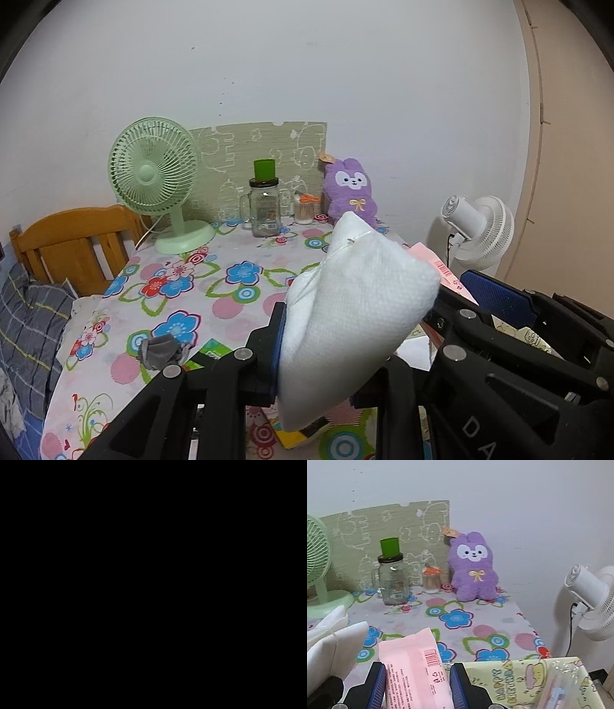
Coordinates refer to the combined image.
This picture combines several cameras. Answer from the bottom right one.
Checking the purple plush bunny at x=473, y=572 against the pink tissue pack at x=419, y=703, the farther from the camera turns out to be the purple plush bunny.
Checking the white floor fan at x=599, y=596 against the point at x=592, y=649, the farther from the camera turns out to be the point at x=592, y=649.
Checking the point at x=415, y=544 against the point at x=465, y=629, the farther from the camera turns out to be the point at x=415, y=544.
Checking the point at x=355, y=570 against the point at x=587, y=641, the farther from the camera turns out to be the point at x=587, y=641.
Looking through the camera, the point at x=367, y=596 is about 64.9 cm away.
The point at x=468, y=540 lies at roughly 66.1 cm from the camera.
